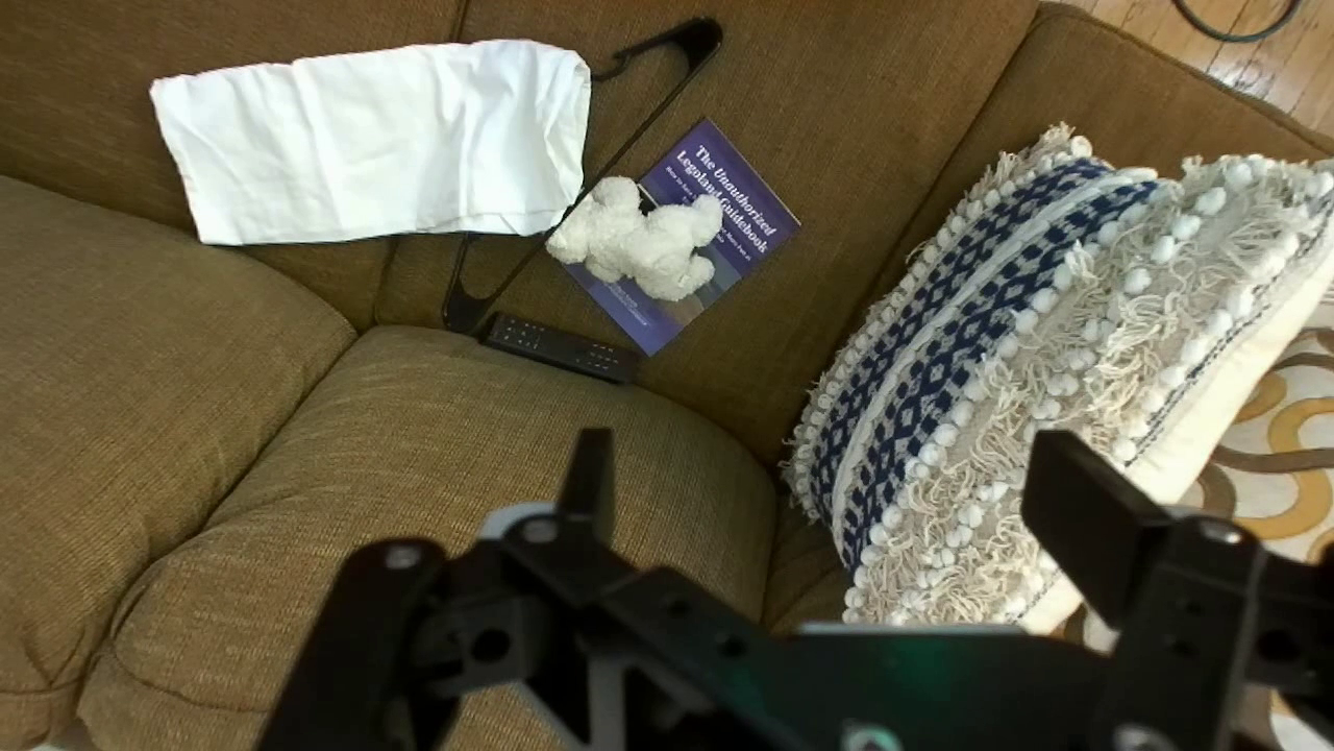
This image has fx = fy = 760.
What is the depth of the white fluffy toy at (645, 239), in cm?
82.1
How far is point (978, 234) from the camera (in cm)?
74.9
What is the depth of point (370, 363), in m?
0.87
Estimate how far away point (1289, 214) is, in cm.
43.5
